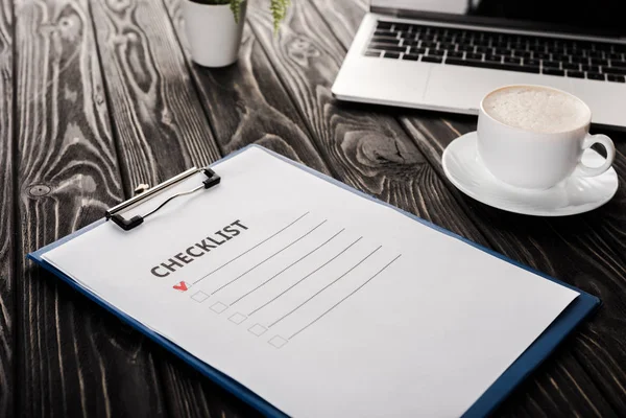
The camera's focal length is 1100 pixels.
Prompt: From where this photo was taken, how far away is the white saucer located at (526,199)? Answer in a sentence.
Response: The camera is separated from the white saucer located at (526,199) by 907 mm.

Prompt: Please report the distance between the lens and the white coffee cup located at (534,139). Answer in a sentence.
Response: The camera is separated from the white coffee cup located at (534,139) by 883 mm.

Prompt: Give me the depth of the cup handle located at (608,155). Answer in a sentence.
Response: The camera depth at the cup handle located at (608,155) is 907 mm.

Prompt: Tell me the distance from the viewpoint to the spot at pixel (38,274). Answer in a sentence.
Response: In camera coordinates, the spot at pixel (38,274) has a depth of 822 mm.

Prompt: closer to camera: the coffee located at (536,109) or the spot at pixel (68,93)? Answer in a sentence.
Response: Between the spot at pixel (68,93) and the coffee located at (536,109), the nearer to the camera turns out to be the coffee located at (536,109).

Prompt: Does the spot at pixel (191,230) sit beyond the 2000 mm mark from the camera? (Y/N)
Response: N.

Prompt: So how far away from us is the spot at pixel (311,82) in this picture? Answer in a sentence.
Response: The range from the camera to the spot at pixel (311,82) is 1127 mm.

